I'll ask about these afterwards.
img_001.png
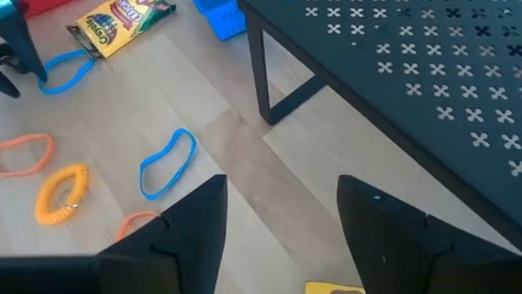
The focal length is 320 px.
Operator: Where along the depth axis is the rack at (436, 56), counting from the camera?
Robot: 14.4 centimeters from the camera.
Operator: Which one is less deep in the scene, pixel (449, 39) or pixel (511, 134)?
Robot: Pixel (511, 134), it seems.
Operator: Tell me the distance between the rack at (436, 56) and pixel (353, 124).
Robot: My estimate is 15.9 centimeters.
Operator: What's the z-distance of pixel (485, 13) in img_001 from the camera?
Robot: It's 15.2 centimeters away.
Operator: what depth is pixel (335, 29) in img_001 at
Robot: I'd estimate 15.6 centimeters.
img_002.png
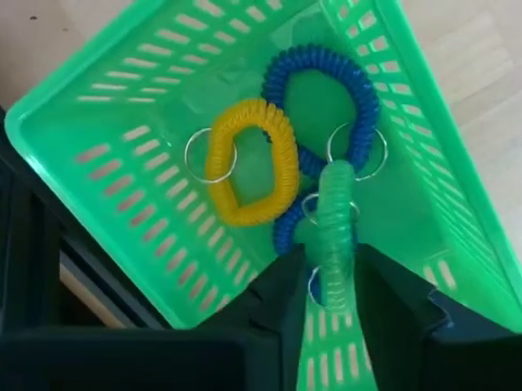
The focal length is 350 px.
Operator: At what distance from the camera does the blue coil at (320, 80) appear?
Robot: It's roughly 13.9 centimeters from the lens.
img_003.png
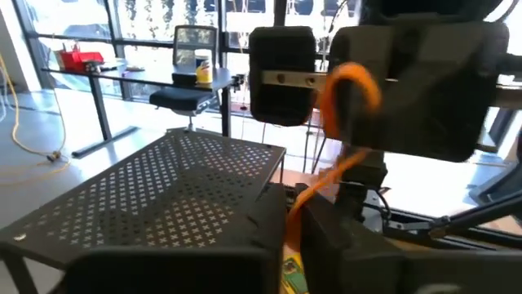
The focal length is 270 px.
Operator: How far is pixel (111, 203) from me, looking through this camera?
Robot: The depth is 31.9 centimeters.
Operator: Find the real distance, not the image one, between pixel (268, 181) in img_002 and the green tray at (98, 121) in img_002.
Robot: That's roughly 7.1 centimeters.
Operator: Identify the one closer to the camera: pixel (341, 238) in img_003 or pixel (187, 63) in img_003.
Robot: The nearer one is pixel (341, 238) in img_003.
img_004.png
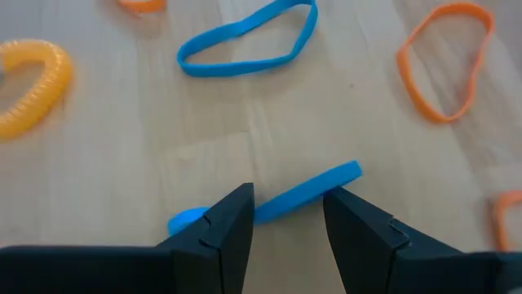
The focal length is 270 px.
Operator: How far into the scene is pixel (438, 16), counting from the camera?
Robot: Around 14.4 centimeters.
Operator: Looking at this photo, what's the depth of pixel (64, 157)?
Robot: Roughly 11.8 centimeters from the viewpoint.
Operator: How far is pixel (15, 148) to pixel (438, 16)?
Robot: 22.2 centimeters
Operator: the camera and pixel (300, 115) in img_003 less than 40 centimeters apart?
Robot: yep
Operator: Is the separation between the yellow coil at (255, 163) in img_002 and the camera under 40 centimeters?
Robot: yep
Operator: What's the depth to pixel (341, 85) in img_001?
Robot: 14.5 centimeters or so.
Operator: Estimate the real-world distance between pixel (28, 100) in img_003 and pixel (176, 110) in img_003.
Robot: Estimated: 300.3 centimeters.
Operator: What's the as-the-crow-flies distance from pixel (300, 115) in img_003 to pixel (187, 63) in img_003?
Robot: About 239.6 centimeters, straight-line.
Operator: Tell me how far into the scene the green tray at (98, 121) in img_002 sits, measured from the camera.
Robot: Estimated at 13.2 centimeters.
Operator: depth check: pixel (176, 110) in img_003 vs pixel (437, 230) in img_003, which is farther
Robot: Farther: pixel (176, 110) in img_003
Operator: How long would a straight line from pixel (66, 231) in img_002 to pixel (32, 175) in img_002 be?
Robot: Just about 3.0 centimeters.
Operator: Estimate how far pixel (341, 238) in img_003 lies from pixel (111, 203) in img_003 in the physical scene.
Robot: My estimate is 33.1 centimeters.
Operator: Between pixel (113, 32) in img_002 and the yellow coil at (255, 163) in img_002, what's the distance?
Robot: Roughly 7.9 centimeters.
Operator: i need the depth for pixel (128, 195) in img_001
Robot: Close to 29.6 centimeters.
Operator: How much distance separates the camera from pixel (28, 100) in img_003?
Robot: Close to 378.2 centimeters.
